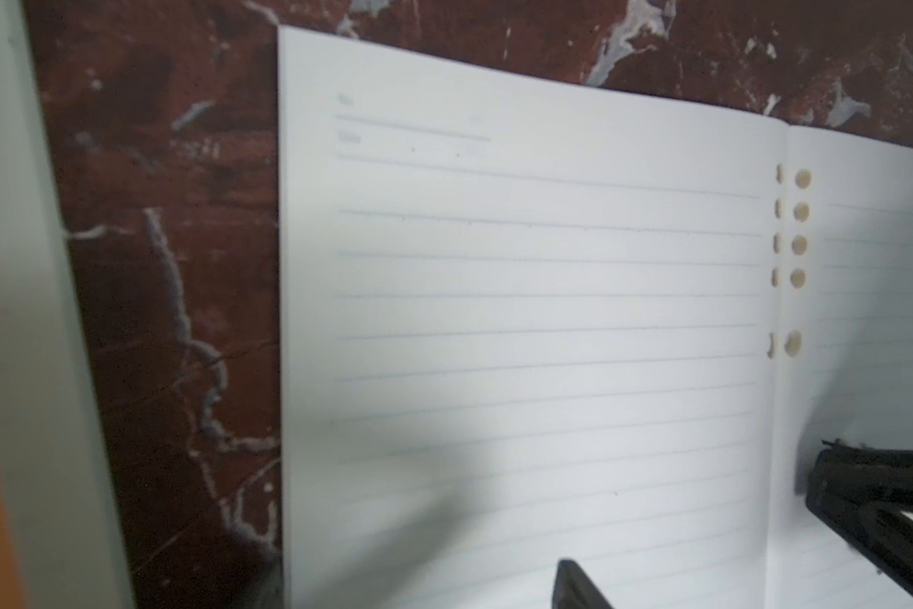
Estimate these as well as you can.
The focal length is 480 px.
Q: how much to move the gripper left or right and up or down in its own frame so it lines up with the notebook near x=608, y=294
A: 4.9 cm to the right / 3.5 cm up.
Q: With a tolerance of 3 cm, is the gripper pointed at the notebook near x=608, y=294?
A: No.
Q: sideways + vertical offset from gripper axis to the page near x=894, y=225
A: 16.9 cm to the right / 3.6 cm up.
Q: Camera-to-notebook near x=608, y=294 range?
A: 12.4 cm.
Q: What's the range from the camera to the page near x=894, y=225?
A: 17.0 cm.
